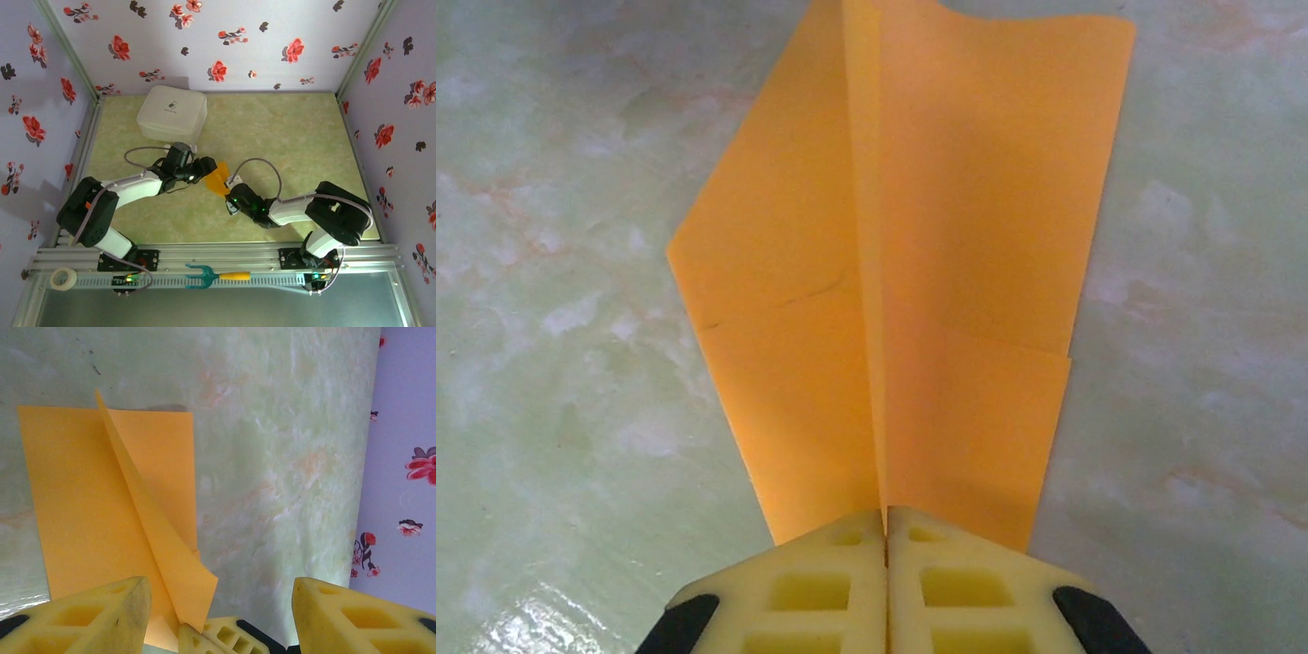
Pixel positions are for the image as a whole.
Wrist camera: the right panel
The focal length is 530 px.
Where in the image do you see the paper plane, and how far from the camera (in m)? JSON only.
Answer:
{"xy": [912, 246], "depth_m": 0.126}

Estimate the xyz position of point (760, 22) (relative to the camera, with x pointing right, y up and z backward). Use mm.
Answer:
(-36, 96, -165)

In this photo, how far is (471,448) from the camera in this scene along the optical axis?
0.12 metres

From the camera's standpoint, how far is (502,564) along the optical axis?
106 millimetres

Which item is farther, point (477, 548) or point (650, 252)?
point (650, 252)

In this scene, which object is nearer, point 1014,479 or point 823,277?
point 1014,479

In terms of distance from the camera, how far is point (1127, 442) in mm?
107

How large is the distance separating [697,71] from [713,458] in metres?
0.12

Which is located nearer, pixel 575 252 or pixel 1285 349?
pixel 1285 349

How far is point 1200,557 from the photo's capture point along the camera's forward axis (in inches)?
3.85

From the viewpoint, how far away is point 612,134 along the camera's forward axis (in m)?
0.15

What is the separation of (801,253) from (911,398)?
0.04 metres

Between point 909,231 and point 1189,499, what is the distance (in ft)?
0.27

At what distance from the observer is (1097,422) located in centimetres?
10.9

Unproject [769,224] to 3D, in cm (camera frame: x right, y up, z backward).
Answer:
(-2.7, 2.6, -13.3)

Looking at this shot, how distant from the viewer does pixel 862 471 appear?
10.7cm

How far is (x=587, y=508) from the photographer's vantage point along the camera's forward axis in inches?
4.31
